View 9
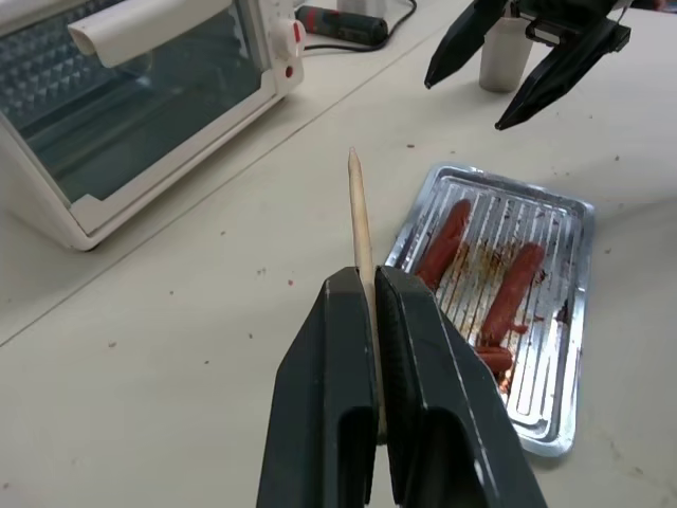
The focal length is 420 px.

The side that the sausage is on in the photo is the right.
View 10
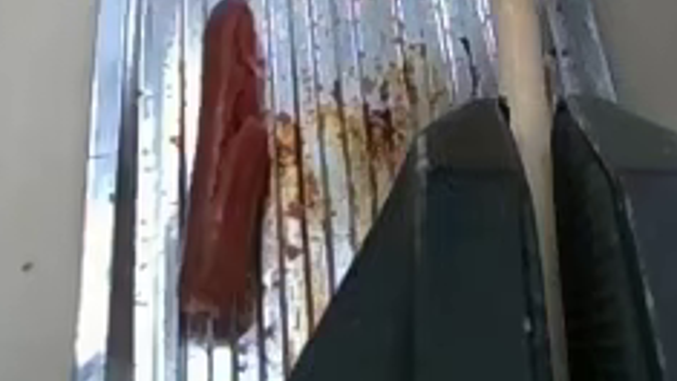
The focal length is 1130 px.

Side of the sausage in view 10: left.
